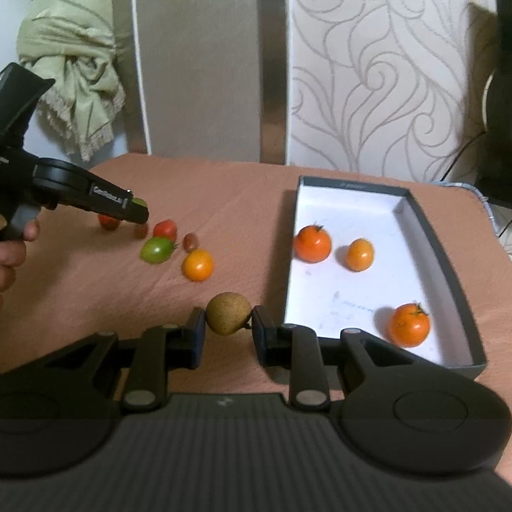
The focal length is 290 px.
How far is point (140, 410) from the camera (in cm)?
5.3
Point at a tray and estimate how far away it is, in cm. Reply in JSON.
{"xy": [330, 299], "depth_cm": 26.5}
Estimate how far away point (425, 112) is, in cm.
48.7
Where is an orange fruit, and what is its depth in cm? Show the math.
Location: (198, 265)
Edges: (189, 279), (208, 252)
Size in the image = √((208 - 189)² + (279 - 252)²) = 33 px
Physical size ≈ 3.3 cm
Depth = focal length × physical size / size in the image = 290 × 3.3 / 33 = 29.0 cm
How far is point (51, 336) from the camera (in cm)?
23.5
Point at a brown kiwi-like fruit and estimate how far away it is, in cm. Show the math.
Location: (229, 310)
Edges: (218, 294), (238, 330)
Size in the image = √((238 - 218)² + (330 - 294)²) = 41 px
Physical size ≈ 2.0 cm
Depth = focal length × physical size / size in the image = 290 × 2.0 / 41 = 14.1 cm
